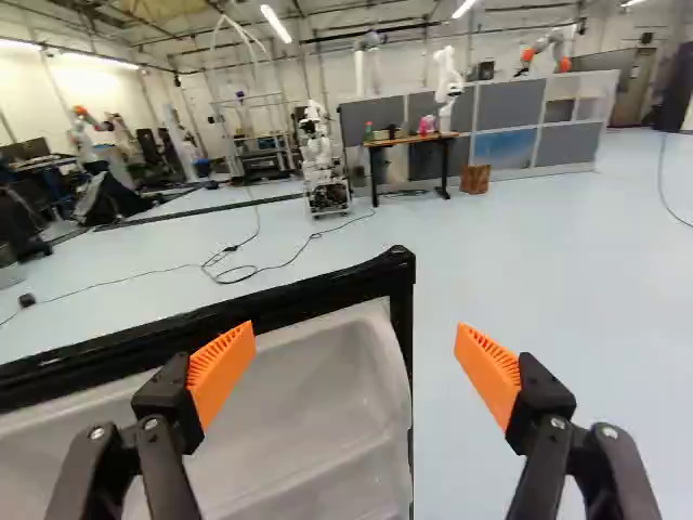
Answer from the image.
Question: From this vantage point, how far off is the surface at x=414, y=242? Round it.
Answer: About 7 ft.

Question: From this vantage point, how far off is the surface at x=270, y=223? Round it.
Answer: About 10 ft.

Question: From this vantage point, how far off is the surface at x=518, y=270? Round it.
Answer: About 6 ft.

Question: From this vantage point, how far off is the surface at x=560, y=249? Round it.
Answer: About 6 ft.

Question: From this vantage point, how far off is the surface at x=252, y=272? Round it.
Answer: About 7 ft.

